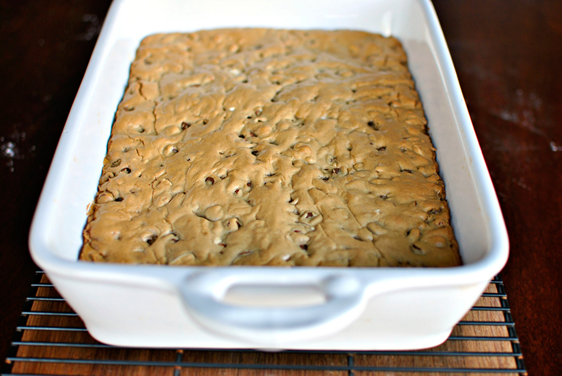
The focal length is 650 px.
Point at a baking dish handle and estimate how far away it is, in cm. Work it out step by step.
Location: (271, 317)
Opposite edges: (184, 302), (363, 309)
Span in pixels = sqrt((363 - 184)**2 + (309 - 302)**2) = 179 px
Physical span ~ 9.0 cm
Depth = focal length * physical span / span in pixels = 650 * 9.0 / 179 = 32.7 cm
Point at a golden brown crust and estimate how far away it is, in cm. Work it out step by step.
Location: (270, 155)
Opposite edges: (109, 155), (434, 161)
Span in pixels = sqrt((434 - 109)**2 + (161 - 155)**2) = 325 px
Physical span ~ 22.3 cm
Depth = focal length * physical span / span in pixels = 650 * 22.3 / 325 = 44.6 cm
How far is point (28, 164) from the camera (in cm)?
56.9
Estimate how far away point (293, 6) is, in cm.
57.6
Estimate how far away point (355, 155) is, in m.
0.451
